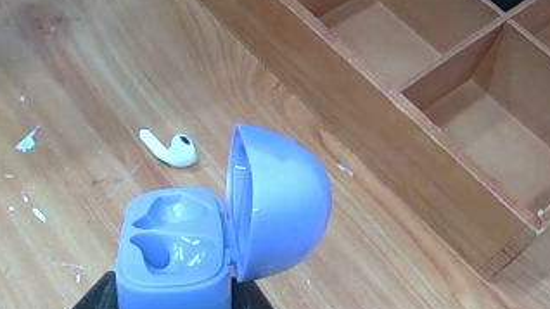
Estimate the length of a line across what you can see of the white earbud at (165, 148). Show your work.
True size ~ 2.4 cm
Endpoints: (148, 147), (196, 152)
Size in pixels = sqrt((196 - 148)**2 + (152 - 147)**2) = 48 px
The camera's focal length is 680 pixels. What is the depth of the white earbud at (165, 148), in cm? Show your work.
Depth = focal length * true size / size in pixels = 680 * 2.4 / 48 = 34.0 cm
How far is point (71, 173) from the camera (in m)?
0.328
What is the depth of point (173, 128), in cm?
34.6
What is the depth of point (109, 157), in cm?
33.4
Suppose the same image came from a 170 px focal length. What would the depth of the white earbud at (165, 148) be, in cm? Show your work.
Depth = focal length * true size / size in pixels = 170 * 2.4 / 48 = 8.5 cm
